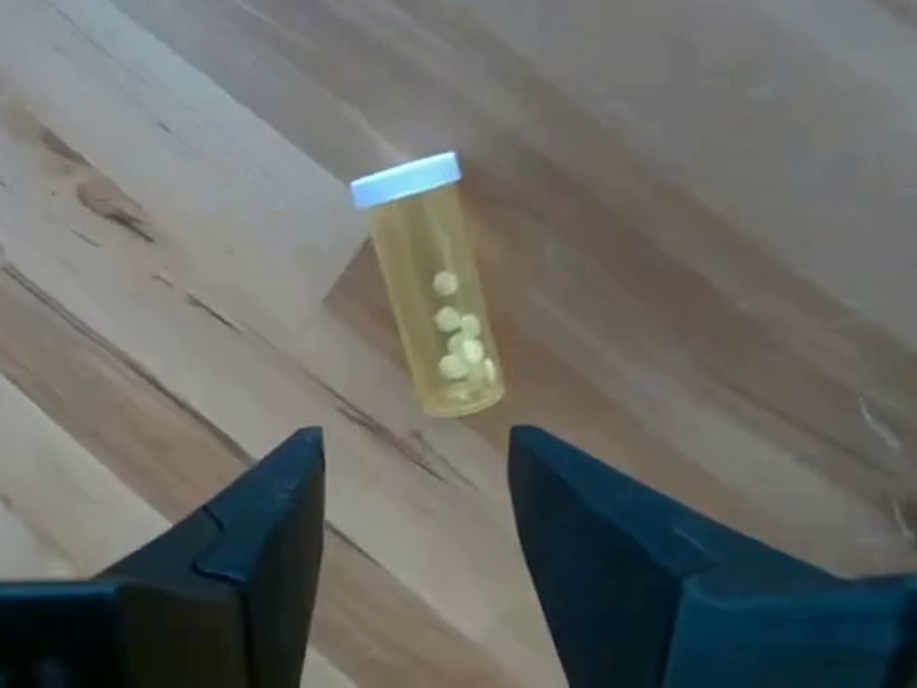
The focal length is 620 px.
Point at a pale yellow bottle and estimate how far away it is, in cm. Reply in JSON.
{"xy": [407, 193], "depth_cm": 16.2}
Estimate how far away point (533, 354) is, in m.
0.172
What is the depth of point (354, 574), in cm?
20.5
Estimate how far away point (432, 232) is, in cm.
17.0
